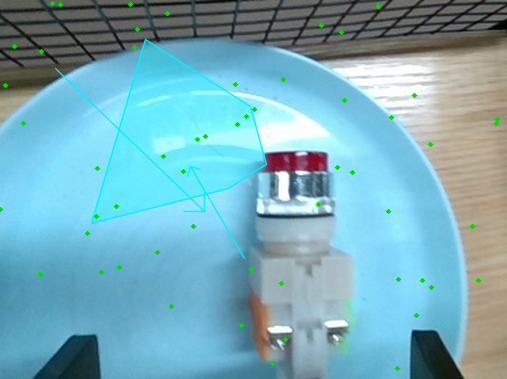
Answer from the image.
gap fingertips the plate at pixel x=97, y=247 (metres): 0.08
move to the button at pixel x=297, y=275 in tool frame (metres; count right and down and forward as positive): (0.01, -0.01, 0.03)
